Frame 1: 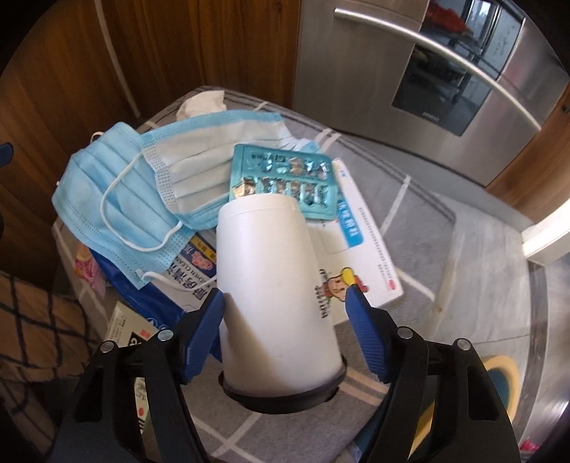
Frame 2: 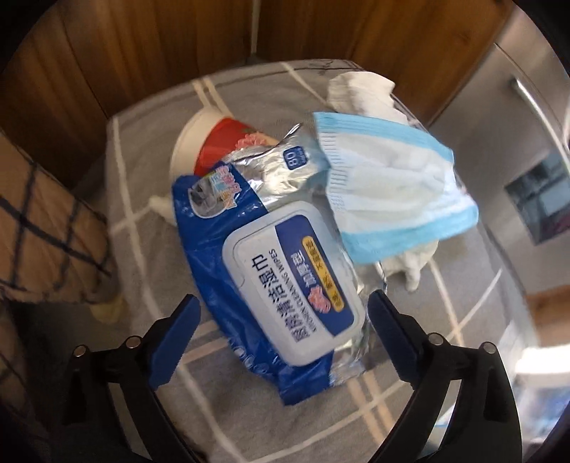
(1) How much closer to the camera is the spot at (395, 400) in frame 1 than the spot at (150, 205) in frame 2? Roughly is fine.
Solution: 5 inches
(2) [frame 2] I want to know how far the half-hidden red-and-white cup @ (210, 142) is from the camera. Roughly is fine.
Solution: ~5 inches
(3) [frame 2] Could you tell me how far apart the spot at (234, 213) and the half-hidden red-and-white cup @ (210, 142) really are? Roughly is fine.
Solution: ~2 inches
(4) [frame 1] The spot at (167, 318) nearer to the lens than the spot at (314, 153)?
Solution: Yes
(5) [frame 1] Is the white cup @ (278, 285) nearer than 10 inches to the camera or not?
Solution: Yes
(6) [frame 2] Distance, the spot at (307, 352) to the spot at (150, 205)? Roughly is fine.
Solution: ~7 inches
